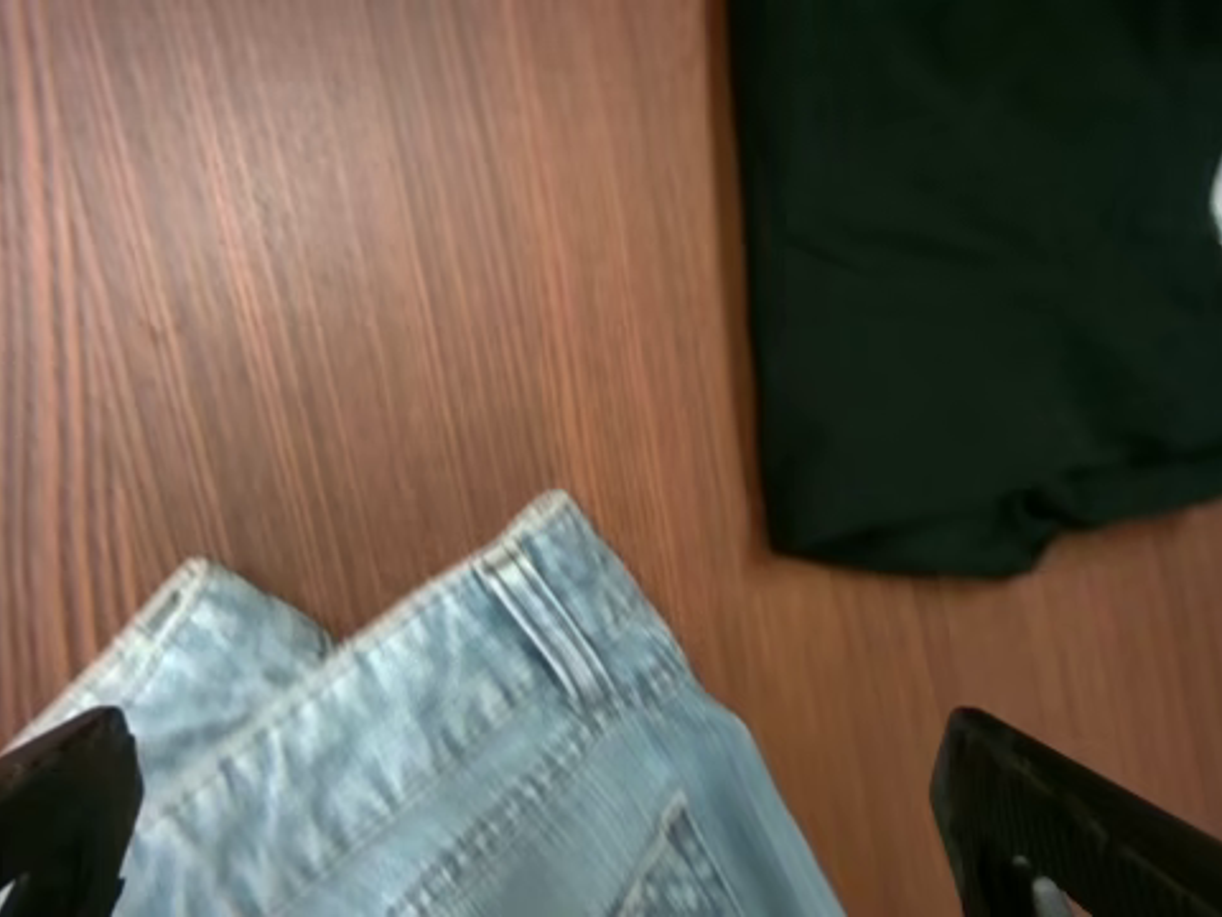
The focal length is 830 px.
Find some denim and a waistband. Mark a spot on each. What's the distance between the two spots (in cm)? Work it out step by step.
Denim: pixel (487, 762), depth: about 20.9 cm
Waistband: pixel (528, 627), depth: about 21.3 cm
Gap across the image: about 3.5 cm
Depth gap = 21.3 - 20.9 = 0.4 cm
Total distance = sqrt(gap across the image^2 + depth gap^2) = sqrt(3.5^2 + 0.4^2) = 3.5 cm
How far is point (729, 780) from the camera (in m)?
0.238
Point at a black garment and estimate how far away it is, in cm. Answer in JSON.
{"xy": [1032, 355], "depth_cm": 28.6}
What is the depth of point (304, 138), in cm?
23.5
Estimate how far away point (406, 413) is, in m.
0.242
